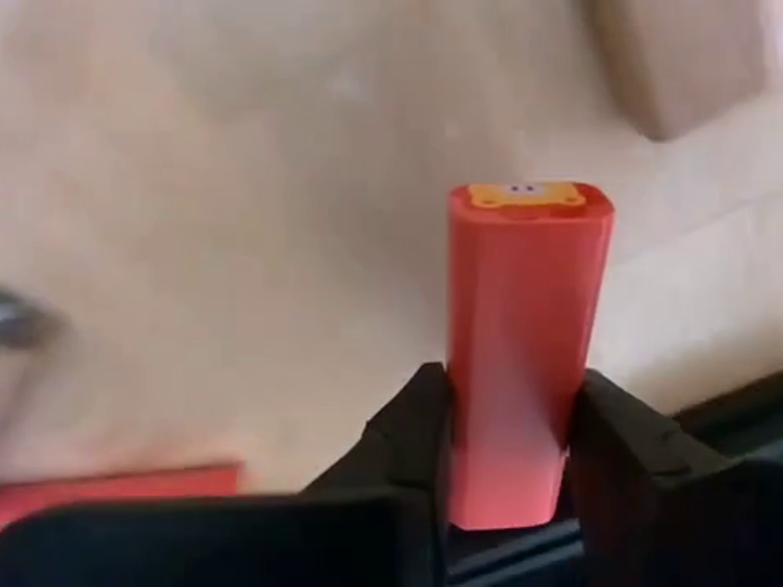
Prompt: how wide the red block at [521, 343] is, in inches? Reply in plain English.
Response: Something like 0.9 in.

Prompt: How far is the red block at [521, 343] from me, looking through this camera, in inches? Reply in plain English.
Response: About 3.2 in.

